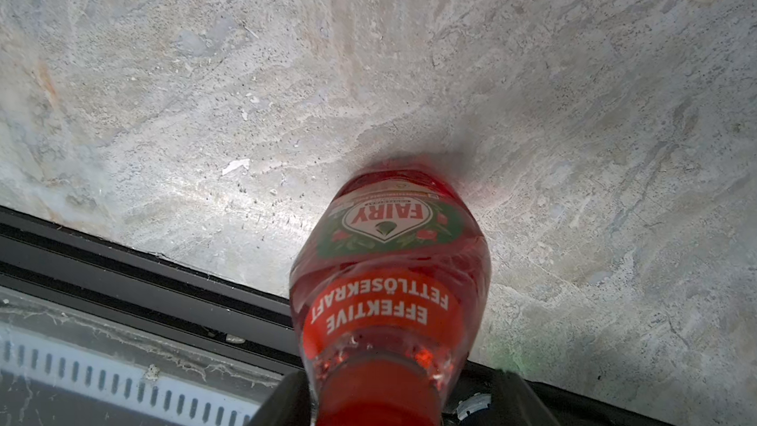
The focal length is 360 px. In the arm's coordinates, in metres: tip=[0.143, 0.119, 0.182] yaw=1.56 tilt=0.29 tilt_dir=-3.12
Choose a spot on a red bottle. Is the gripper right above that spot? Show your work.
Red bottle: pixel (371, 346)
Spot straight below the gripper: (395, 394)
Offset right in the image ≈ -0.007 m
Offset up in the image ≈ 0.005 m
Image right, in the arm's axes = (cos(yaw), sin(yaw)) = (cos(1.56), sin(1.56)) = (0.011, 1.000)
Image up, in the arm's axes = (-sin(yaw), cos(yaw)) = (-1.000, 0.011)
Move = offset right × image right + offset up × image up = -0.007 × (0.011, 1.000) + 0.005 × (-1.000, 0.011) = (-0.005, -0.007) m
Goal = tip + move = (0.143, 0.119) + (-0.005, -0.007) = (0.138, 0.112) m
Distance to move = √((-0.005)² + (-0.007)²) = 0.009 m
Lined up (within 0.02 m)? 0.009 < 0.02, so yes
